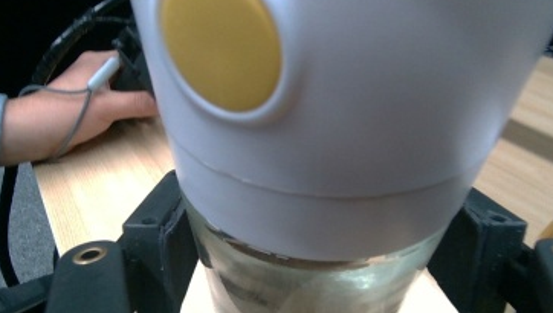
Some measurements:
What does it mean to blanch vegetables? Boil briefly, then cool in ice water
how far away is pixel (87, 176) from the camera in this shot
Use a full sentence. From the look of it, pixel (87, 176) is 26.7cm from the camera.
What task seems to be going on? Gripping a container
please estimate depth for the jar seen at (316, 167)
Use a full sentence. The z-distance from the camera to the jar seen at (316, 167) is 4.6cm.
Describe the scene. A pale container with a yellow oval on its upper part and a clear, shiny lower part fills the middle of the view, between black gripper jaws. Below it is a light wood-grain surface. At the left, a person's hand with a grey cord and a small white piece on it rests near some dark equipment.
